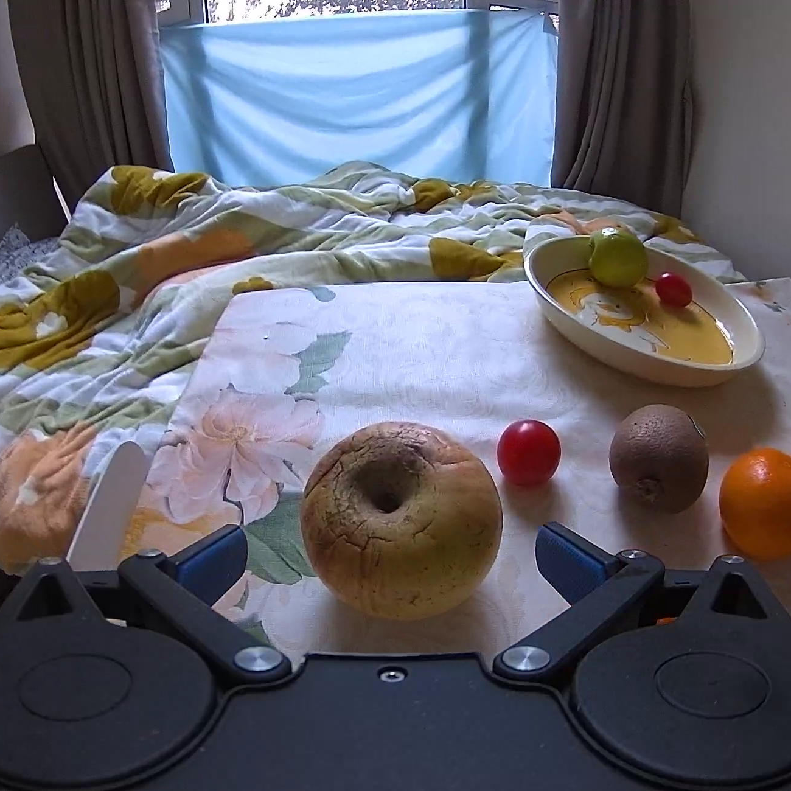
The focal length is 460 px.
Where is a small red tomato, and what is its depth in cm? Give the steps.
Position in the image: (529, 449)
Edges: (529, 420), (529, 486)
Size in the image = 486 − 420 = 66 px
Actual size ≈ 3.0 cm
Depth = focal length × actual size / size in the image = 460 × 3.0 / 66 = 20.9 cm
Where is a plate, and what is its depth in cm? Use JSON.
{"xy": [620, 350], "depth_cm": 23.6}
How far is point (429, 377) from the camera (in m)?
0.267
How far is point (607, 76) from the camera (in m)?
0.928
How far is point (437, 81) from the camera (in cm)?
112.9
